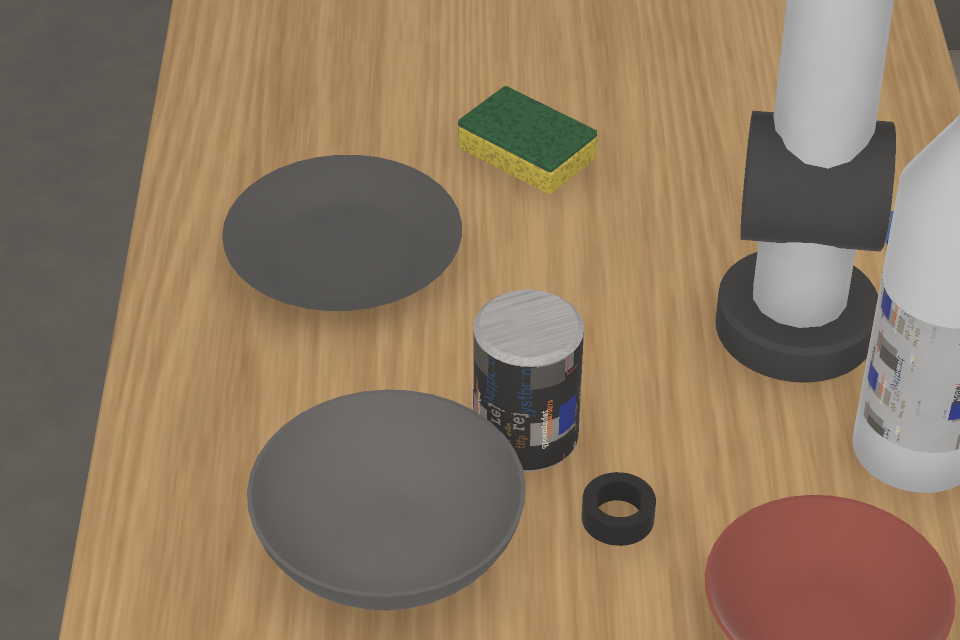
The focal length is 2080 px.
spatial distance the bowl located at x=386, y=498 to the plate located at x=342, y=232 (meters): 0.28
the sponge located at x=527, y=139 / the point at x=23, y=447 distance (meters): 1.08
estimated 3D distance, the point at x=83, y=304 to the point at x=907, y=369 (meters): 1.56
closest to lens, the bowl located at x=386, y=498 or the sponge located at x=527, y=139: bowl
